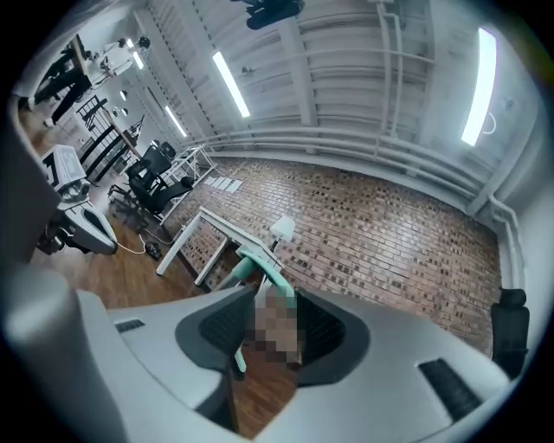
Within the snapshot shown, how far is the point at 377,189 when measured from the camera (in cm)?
137.7

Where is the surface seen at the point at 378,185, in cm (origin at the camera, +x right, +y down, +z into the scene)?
(130.2, -43.9, 139.5)

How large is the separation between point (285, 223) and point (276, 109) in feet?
7.280

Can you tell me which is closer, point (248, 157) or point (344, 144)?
point (344, 144)

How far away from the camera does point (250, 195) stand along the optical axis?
6.181 ft

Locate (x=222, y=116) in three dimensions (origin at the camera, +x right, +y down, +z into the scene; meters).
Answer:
(-1.379, -2.633, 2.654)

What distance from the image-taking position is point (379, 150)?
50.31 inches

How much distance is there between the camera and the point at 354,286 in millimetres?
930

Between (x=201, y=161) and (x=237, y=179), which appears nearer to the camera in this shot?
(x=237, y=179)

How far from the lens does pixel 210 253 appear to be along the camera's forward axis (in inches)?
58.41

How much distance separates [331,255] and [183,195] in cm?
310.5

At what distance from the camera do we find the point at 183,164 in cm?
265.8

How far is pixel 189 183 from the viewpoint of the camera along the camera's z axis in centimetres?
170.9

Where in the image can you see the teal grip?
(260, 264)

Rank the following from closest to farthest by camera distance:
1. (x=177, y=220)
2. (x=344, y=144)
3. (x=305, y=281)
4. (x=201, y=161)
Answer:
(x=305, y=281) → (x=344, y=144) → (x=177, y=220) → (x=201, y=161)

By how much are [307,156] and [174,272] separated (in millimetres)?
2515

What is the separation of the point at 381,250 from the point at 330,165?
1.371 meters

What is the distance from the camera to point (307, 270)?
44.11 inches
